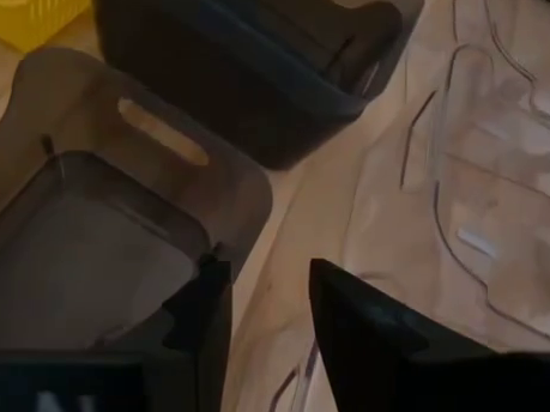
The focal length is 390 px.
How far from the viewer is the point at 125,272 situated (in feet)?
0.766

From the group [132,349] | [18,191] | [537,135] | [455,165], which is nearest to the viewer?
[132,349]

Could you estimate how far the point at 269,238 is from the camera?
283 mm

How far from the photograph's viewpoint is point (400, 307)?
0.077 meters

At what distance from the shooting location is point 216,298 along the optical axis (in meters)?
0.077

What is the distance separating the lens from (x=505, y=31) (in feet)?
1.746

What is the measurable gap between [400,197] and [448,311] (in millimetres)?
102

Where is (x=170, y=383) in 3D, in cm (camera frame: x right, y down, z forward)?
(-1.2, 2.0, 4.2)

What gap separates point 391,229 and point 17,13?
1.025ft

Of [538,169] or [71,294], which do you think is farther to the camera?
[538,169]

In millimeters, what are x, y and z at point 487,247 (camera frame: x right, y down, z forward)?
(193, 38, 371)

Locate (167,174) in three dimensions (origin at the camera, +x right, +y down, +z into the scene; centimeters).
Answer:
(-7.6, -2.2, 26.9)

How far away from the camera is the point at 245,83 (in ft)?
0.695

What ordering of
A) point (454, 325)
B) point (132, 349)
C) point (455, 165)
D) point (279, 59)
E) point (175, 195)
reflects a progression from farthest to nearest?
point (455, 165) → point (454, 325) → point (175, 195) → point (279, 59) → point (132, 349)

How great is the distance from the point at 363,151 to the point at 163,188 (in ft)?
0.597

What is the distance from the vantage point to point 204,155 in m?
0.286

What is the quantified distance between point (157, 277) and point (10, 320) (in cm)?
8.4

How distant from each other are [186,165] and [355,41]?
17.0cm

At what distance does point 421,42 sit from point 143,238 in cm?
37.9

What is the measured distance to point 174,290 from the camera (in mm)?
242

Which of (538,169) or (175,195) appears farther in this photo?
(538,169)

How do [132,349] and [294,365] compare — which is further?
[294,365]

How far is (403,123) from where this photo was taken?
386 millimetres
